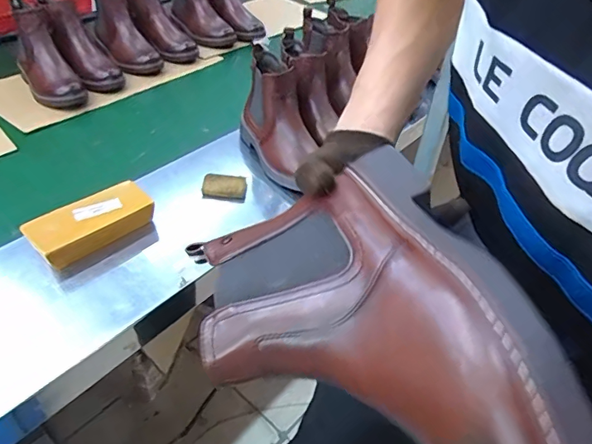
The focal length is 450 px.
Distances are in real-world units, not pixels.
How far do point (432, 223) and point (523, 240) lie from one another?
0.06 m

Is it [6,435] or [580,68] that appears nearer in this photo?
[580,68]

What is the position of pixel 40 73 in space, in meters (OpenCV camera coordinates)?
(-0.497, -0.289, 0.866)

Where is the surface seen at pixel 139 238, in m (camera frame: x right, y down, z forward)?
(-0.222, 0.023, 0.630)

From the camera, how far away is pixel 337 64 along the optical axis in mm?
851

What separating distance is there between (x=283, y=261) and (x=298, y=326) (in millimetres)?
49

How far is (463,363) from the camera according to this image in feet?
0.67

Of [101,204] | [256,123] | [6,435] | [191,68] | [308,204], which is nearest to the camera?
[308,204]

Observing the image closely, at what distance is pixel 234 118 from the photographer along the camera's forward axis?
1009 millimetres

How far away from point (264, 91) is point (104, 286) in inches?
14.89

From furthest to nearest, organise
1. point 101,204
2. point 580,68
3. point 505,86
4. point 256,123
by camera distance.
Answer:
point 256,123, point 101,204, point 505,86, point 580,68

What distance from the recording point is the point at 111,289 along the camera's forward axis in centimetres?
56.6

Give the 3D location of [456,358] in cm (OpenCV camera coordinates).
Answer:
(7.4, 6.3, 20.6)

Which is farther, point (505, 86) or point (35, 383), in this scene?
point (35, 383)

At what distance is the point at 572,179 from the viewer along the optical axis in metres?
0.21

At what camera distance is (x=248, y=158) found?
79.4 cm

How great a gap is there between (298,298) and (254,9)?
1185 millimetres

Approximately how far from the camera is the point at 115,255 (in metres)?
0.61

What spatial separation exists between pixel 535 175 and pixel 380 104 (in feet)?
0.62

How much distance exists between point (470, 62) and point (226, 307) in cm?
21.6

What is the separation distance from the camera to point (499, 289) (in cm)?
20.3

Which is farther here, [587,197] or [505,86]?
[505,86]

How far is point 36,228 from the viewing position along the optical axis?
22.34 inches
